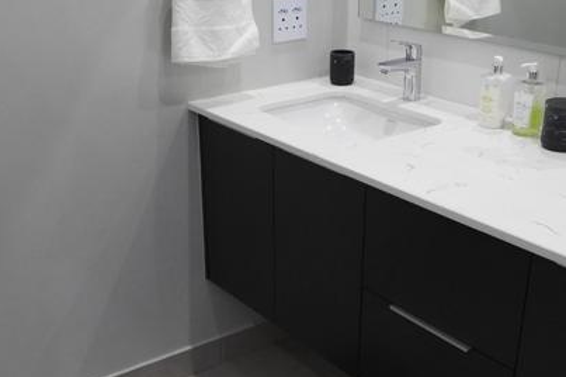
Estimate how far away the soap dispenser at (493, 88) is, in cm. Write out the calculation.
Opposite edges: (497, 55), (491, 128)
True size ≈ 18.8 cm
Size in the image = √((497 − 491)² + (128 − 55)²) = 73 px
Focal length ≈ 780 px
Depth = focal length × true size ÷ size in the image = 780 × 18.8 ÷ 73 = 200.9 cm
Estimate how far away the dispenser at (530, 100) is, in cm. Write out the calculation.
Opposite edges: (532, 62), (525, 137)
True size ≈ 18.5 cm
Size in the image = √((532 − 525)² + (137 − 62)²) = 75 px
Depth = focal length × true size ÷ size in the image = 780 × 18.5 ÷ 75 = 192.4 cm
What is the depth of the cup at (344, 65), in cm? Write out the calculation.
Opposite edges: (342, 48), (342, 86)
True size ≈ 11.9 cm
Size in the image = 86 − 48 = 38 px
Depth = focal length × true size ÷ size in the image = 780 × 11.9 ÷ 38 = 244.3 cm
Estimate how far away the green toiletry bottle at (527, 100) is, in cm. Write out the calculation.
Opposite edges: (532, 62), (525, 137)
True size ≈ 18.5 cm
Size in the image = √((532 − 525)² + (137 − 62)²) = 75 px
Depth = focal length × true size ÷ size in the image = 780 × 18.5 ÷ 75 = 192.4 cm
